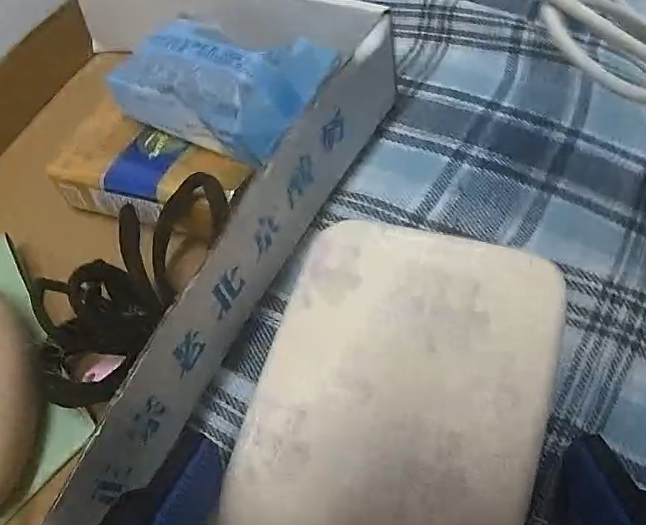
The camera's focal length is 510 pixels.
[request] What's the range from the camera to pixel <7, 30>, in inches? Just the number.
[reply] 39.2
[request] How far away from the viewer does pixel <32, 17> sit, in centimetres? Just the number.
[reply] 103.8
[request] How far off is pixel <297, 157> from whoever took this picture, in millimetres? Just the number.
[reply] 133
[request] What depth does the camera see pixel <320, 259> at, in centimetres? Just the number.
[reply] 14.0
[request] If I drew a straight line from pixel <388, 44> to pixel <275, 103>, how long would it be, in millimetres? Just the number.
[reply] 49
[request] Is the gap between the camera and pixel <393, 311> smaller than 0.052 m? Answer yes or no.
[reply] No.
